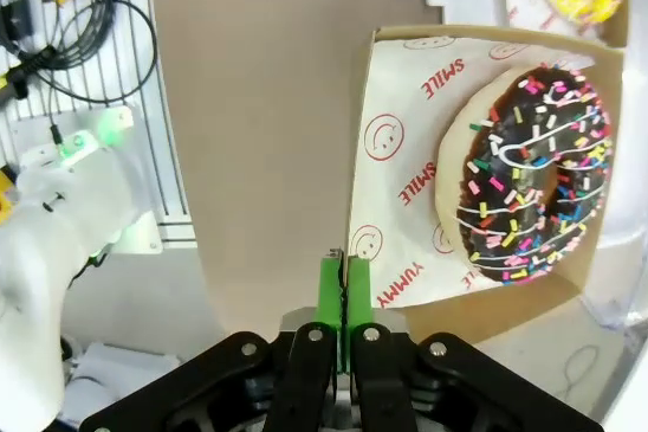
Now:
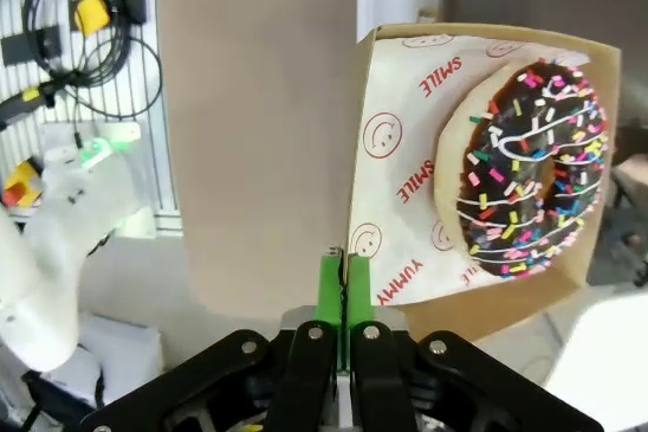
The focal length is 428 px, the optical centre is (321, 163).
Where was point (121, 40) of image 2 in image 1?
[103, 5]
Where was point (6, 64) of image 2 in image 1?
out of view
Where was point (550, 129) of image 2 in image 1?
moved
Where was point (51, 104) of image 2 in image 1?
[23, 94]
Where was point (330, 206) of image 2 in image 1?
hidden
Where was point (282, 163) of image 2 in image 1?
[326, 130]
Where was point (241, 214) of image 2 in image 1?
[274, 207]
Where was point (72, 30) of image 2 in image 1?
[45, 0]
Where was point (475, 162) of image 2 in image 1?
moved
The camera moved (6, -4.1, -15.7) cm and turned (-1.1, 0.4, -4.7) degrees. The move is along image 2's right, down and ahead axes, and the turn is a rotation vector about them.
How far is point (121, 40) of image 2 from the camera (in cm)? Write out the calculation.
In image 1: (103, 5)
Lens distortion: too large to triangulate
Depth by eye: about 65.0 cm
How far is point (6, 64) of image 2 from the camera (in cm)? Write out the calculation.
In image 1: out of view, so can't triangulate
Depth by eye: about 66.5 cm
